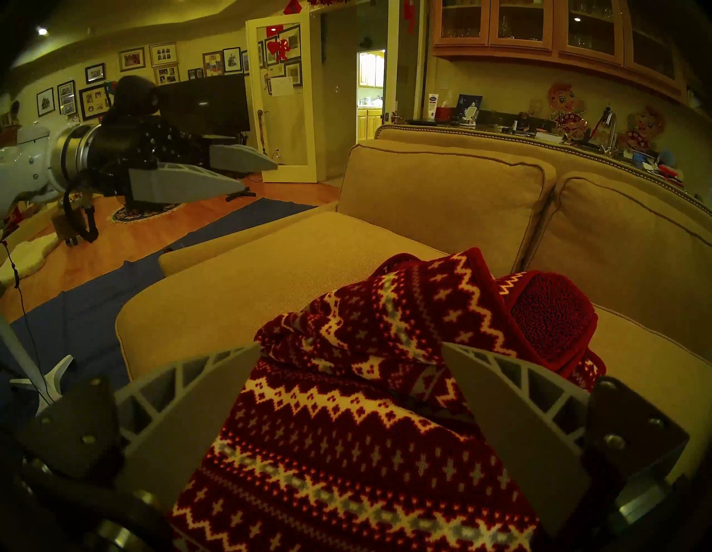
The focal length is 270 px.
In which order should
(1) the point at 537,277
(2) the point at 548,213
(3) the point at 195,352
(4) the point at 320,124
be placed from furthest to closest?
(4) the point at 320,124
(2) the point at 548,213
(3) the point at 195,352
(1) the point at 537,277

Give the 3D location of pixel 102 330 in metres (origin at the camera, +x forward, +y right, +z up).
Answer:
(1.299, -1.388, -0.321)

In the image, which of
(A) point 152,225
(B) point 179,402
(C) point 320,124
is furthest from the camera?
(C) point 320,124

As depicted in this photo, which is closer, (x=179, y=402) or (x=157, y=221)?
(x=179, y=402)

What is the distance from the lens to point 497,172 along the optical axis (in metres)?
0.63

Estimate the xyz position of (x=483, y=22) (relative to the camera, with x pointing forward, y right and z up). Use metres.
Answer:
(1.391, 0.849, 1.605)

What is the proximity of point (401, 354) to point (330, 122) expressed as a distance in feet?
12.69

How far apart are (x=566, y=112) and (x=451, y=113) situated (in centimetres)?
82.1

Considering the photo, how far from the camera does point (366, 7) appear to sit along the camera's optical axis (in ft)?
8.78

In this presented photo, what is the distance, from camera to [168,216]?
108.82 inches

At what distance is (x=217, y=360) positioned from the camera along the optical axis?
8.7 cm

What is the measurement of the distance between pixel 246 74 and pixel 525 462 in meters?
4.95

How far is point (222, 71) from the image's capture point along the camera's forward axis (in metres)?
3.78

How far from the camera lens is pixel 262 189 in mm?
3478

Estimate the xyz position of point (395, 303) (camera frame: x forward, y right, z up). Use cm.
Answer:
(21.9, 3.6, -2.5)

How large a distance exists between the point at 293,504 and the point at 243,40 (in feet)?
16.97

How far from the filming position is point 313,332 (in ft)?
0.90

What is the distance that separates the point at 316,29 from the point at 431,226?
3.38 metres

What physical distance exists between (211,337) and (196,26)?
530.7 centimetres

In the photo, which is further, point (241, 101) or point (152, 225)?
point (241, 101)

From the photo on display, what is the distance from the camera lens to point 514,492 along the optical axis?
0.14 meters

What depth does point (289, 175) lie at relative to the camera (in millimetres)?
3681

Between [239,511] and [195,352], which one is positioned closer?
[239,511]
